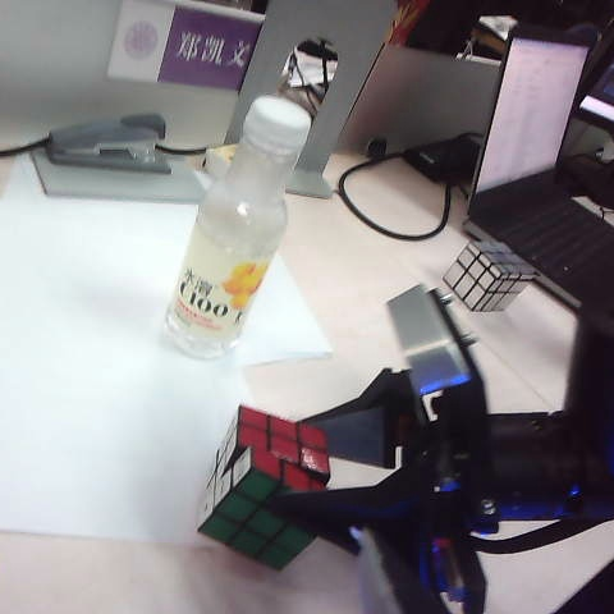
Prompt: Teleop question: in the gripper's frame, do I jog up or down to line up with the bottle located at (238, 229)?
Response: Down

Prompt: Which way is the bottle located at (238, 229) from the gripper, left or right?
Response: Right

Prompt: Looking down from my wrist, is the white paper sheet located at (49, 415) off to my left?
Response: Yes

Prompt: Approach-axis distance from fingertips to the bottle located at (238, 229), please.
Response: Approximately 30.5 cm

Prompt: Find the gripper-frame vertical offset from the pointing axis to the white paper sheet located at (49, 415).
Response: Down by 16.8 cm

